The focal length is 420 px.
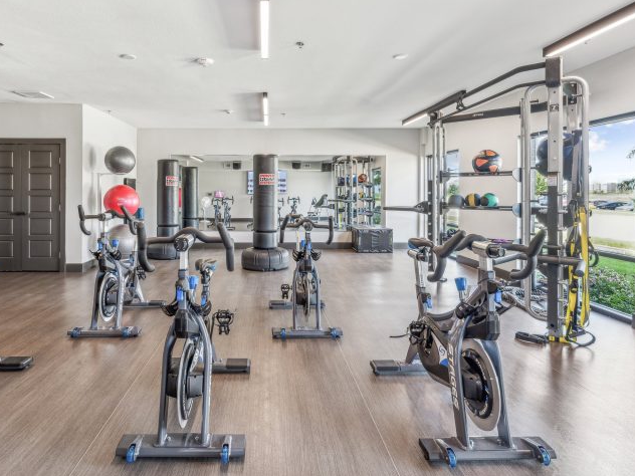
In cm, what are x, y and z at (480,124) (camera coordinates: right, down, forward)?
(282, -202, 781)

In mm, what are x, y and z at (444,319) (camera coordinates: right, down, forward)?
(732, 481, 2618)

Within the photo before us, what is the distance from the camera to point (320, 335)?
3.98 m

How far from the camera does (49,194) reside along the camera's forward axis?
6.54 m

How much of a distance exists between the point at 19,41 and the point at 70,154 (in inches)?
120

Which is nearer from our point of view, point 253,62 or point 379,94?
point 253,62

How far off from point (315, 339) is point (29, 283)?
4.62 m

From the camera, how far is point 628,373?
3536 millimetres

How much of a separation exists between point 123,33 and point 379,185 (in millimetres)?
7847

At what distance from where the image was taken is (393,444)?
2338 millimetres

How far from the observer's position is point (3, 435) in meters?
2.14

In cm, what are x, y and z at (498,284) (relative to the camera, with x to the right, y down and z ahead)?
(90, 23, 228)

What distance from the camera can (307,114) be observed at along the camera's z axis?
8143mm

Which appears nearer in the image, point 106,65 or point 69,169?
point 106,65

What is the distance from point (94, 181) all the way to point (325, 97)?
4.29 metres

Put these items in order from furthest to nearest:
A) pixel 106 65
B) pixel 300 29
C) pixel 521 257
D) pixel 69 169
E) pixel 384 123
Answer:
pixel 384 123 → pixel 69 169 → pixel 106 65 → pixel 300 29 → pixel 521 257

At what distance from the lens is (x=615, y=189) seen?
19.8 feet

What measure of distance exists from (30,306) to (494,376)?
488cm

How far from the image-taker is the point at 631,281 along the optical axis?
757 cm

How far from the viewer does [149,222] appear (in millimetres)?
9536

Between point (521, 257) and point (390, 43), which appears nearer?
point (521, 257)

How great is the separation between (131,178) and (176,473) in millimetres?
7796

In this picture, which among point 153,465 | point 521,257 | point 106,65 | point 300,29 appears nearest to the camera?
point 153,465
